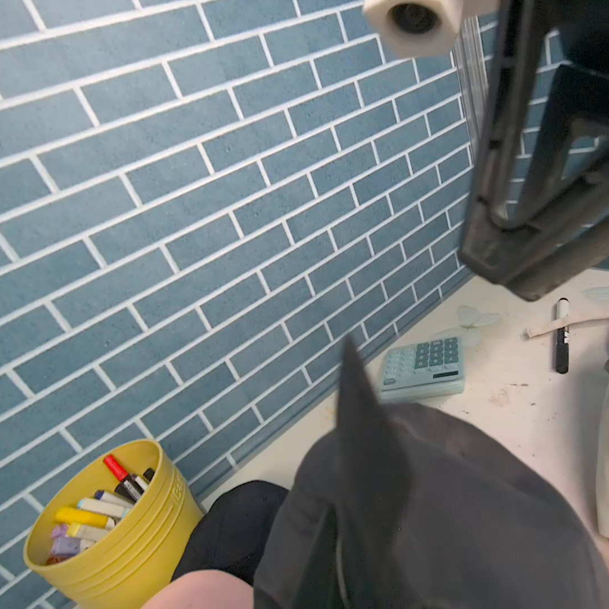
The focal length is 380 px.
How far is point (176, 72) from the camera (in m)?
0.440
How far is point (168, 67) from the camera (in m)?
0.434
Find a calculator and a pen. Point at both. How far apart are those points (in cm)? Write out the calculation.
Calculator: pixel (423, 368), depth ≈ 53.8 cm
Pen: pixel (559, 354), depth ≈ 49.1 cm
Difference across the image ≈ 17.0 cm
Depth difference = 53.8 − 49.1 = 4.7 cm
Total distance = √(difference across the image² + depth difference²) = √(17.0² + 4.7²) = 17.6 cm
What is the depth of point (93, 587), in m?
0.300
